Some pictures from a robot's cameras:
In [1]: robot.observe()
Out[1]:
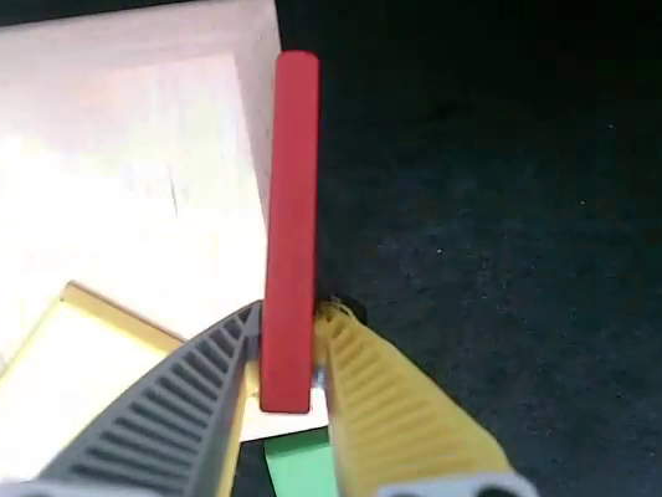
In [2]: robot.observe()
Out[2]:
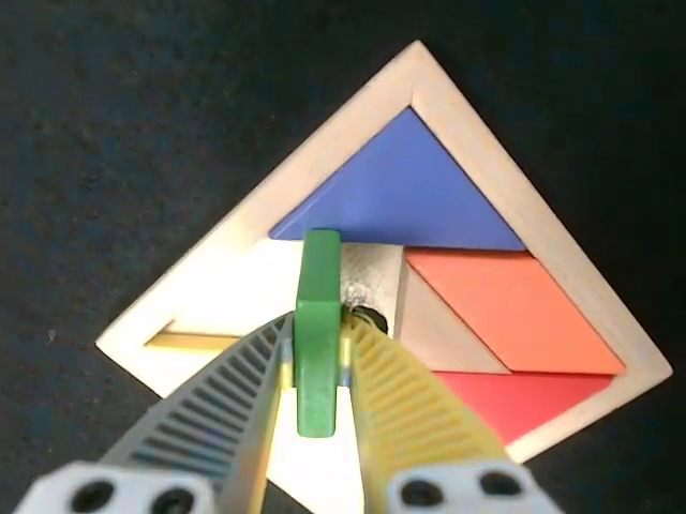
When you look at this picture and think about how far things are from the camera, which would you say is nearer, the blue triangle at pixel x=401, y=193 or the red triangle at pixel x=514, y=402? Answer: The blue triangle
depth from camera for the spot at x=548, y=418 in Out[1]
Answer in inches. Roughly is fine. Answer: 8 in
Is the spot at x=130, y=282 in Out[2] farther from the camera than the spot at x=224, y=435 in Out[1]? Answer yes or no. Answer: Yes
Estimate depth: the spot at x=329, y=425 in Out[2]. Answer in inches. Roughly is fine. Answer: 5 in
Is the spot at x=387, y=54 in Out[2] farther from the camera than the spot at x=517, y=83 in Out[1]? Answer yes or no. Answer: No
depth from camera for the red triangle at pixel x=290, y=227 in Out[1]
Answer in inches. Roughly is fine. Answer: 4 in
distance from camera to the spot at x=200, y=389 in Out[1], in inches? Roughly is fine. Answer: 4 in
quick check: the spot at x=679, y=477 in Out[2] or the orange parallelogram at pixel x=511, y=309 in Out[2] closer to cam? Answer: The orange parallelogram at pixel x=511, y=309 in Out[2]
